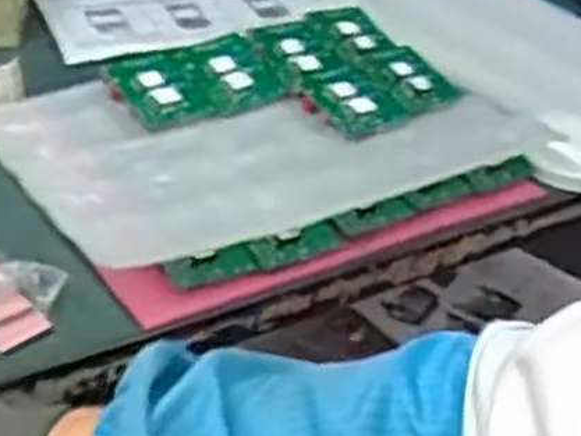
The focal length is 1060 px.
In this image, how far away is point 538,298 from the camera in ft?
4.147

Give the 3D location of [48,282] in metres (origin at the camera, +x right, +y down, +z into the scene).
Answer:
(-0.170, 0.045, 0.733)

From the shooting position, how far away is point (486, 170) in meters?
0.911

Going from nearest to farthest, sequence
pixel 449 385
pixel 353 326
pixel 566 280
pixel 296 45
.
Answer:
pixel 449 385 → pixel 296 45 → pixel 353 326 → pixel 566 280

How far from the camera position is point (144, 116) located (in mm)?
895

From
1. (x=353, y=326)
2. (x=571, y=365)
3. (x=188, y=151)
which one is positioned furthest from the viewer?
(x=353, y=326)

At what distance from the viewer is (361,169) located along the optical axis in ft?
2.856

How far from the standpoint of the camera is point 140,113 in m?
0.898

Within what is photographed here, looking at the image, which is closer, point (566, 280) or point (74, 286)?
point (74, 286)

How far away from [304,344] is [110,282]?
410 millimetres

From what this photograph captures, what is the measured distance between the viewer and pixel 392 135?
0.910 m

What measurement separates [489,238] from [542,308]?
16.27 inches

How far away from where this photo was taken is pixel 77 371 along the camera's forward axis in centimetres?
71.4

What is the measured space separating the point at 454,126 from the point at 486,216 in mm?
86

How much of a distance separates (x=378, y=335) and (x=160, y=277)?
0.438 m

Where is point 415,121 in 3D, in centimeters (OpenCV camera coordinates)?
(10.7, -8.3, 92.2)

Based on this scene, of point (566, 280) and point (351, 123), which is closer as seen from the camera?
point (351, 123)

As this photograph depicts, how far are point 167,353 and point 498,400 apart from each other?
16.9 centimetres

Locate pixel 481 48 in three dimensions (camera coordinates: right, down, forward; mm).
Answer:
(213, -191, 1215)

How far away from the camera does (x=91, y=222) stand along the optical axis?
766 millimetres

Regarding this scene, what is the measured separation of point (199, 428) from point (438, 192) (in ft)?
1.625

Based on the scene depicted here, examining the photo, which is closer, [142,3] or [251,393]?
[251,393]

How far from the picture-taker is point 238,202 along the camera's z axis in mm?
816
